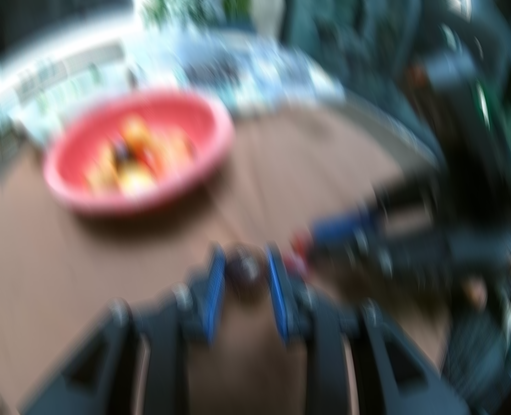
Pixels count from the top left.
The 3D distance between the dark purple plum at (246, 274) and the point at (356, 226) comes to 94 mm.
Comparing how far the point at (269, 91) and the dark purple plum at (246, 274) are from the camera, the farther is the point at (269, 91).
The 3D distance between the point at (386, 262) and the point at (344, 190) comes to 157 mm.
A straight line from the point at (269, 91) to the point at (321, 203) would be 173 mm long.
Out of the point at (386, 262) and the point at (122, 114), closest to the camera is the point at (386, 262).
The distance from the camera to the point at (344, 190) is 241 mm.
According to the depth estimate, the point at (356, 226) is 150 mm from the camera.
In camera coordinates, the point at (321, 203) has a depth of 221 mm.
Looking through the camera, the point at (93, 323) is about 110 mm away.
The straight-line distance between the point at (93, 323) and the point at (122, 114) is 239 mm.
